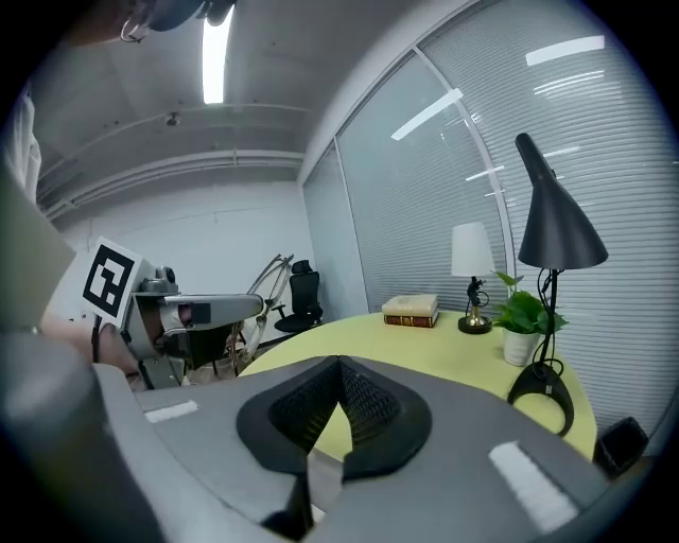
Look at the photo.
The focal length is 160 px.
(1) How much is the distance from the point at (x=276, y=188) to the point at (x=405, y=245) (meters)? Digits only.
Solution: 2.326
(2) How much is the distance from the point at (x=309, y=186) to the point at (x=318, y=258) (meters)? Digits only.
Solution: 1.074
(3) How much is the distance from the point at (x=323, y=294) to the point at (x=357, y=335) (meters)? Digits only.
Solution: 1.753
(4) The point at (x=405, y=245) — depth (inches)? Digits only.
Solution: 39.4
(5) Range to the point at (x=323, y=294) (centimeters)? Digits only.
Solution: 238.1
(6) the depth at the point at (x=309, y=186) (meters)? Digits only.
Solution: 2.155
